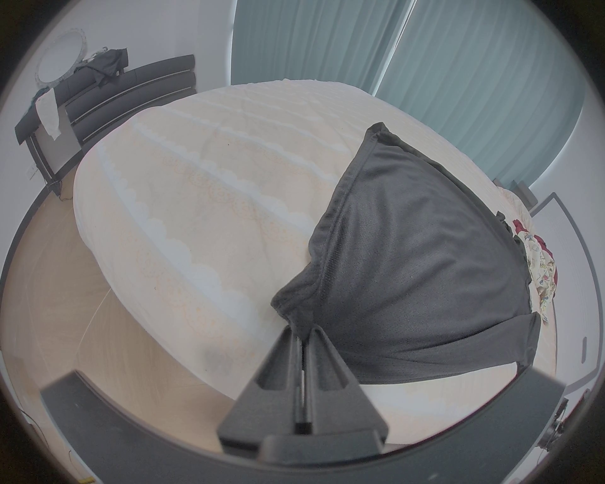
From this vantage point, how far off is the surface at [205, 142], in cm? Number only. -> 16.3
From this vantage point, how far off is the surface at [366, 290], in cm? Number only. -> 10.7
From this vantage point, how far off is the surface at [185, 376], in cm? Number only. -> 6.7
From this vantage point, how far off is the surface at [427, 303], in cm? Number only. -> 10.8
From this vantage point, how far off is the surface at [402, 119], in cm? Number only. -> 56.1
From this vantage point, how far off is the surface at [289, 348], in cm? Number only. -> 6.7
